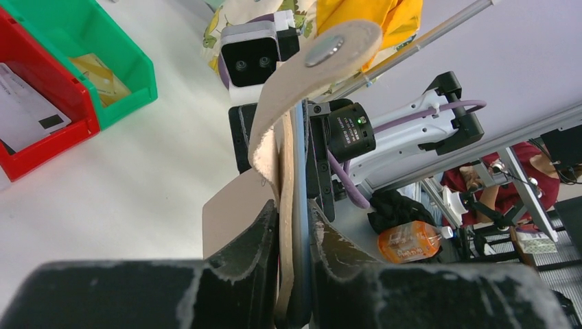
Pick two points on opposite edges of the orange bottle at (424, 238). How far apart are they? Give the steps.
True size ≈ 20.5 cm
Opposite edges: (380, 250), (452, 231)
Size in the image = √((452 - 380)² + (250 - 231)²) = 74 px
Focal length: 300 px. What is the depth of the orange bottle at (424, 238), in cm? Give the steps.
Distance = focal length · true size / size in the image = 300 · 20.5 / 74 = 83.1 cm
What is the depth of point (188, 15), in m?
0.70
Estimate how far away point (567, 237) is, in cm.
368.6
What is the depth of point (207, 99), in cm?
63.4
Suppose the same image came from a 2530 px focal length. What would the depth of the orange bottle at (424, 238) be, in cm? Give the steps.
Distance = focal length · true size / size in the image = 2530 · 20.5 / 74 = 700.9 cm
